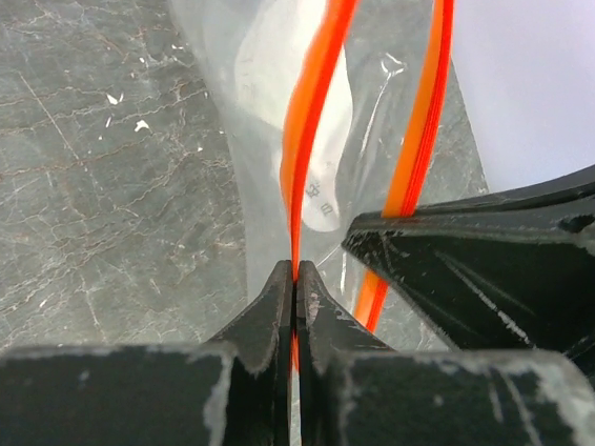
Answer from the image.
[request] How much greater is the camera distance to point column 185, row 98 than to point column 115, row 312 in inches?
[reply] My estimate is 2.3 inches.
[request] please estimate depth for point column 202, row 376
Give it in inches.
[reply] It's about 1.3 inches away.
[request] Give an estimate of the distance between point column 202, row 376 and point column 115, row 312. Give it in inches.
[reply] ~10.1 inches
